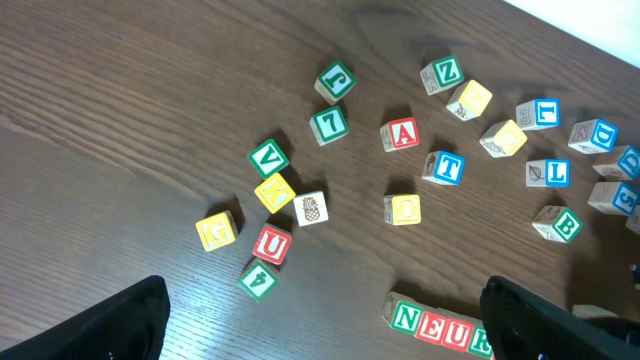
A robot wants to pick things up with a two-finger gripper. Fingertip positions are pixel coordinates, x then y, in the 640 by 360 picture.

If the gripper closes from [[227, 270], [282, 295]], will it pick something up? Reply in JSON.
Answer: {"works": true}

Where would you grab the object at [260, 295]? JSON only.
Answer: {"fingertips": [[242, 248], [291, 269]]}

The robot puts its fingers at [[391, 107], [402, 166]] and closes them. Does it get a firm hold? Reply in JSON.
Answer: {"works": true}

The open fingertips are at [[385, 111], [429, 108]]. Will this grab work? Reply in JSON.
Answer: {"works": false, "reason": "misses"}

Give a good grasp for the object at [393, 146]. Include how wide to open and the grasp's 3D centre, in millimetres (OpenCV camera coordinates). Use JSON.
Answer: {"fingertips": [[388, 107], [404, 165]], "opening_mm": 67, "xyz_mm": [82, -49, 362]}

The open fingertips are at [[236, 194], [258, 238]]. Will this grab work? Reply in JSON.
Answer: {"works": false, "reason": "slips"}

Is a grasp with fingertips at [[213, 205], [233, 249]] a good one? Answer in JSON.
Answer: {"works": true}

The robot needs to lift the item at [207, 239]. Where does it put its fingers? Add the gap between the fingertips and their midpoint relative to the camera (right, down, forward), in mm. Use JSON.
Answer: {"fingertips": [[195, 237], [246, 219]], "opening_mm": 55, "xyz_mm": [-104, 49, 335]}

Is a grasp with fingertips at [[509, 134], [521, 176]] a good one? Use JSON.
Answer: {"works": false, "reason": "slips"}

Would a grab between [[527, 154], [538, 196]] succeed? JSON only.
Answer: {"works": true}

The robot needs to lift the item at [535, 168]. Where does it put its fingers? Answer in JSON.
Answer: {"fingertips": [[541, 198], [546, 152]]}

